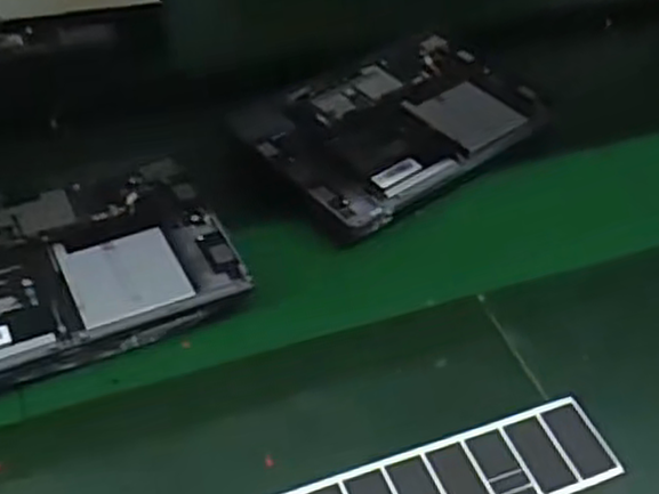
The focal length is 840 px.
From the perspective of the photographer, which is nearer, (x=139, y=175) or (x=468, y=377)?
(x=468, y=377)

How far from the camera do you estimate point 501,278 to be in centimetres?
64.3

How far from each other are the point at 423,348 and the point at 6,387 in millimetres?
264

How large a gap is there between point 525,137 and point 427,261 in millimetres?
139

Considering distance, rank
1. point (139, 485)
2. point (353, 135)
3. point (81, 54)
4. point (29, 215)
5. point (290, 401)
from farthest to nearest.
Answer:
1. point (81, 54)
2. point (353, 135)
3. point (29, 215)
4. point (290, 401)
5. point (139, 485)

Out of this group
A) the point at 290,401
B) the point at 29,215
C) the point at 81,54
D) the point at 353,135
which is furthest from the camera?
the point at 81,54

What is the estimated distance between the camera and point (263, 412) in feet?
1.662

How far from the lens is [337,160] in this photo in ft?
2.154

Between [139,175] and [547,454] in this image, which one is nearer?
[547,454]

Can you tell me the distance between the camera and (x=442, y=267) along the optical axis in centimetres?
63.8

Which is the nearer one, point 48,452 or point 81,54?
point 48,452

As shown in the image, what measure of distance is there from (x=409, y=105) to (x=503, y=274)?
0.168 m

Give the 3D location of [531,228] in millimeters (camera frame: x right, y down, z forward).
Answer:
(159, -14, 662)

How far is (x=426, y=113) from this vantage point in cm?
70.8

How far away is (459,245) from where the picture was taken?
64.4 centimetres

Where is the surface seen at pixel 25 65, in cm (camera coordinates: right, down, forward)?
(-26.4, -15.7, 73.8)

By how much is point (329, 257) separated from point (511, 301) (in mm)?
141

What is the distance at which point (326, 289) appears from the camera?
0.616 metres

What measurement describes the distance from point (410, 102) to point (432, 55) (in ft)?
0.274

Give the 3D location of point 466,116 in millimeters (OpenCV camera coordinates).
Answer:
(114, -107, 702)

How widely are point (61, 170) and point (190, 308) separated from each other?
18.0 centimetres

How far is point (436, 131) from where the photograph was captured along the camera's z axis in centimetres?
69.0

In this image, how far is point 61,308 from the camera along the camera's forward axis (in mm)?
537
